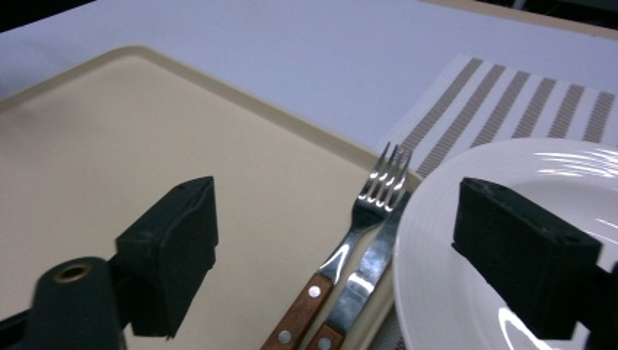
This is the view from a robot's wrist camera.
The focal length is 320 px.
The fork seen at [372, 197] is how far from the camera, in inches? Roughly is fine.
8
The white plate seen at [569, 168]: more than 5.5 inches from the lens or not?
yes
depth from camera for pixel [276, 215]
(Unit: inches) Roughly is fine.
8
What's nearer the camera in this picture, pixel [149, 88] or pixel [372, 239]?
pixel [372, 239]
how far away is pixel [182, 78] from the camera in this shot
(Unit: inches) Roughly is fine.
13
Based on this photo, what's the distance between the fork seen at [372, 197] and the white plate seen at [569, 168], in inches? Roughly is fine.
5
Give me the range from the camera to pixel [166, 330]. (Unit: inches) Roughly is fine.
3
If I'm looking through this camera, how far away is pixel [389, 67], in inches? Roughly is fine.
13
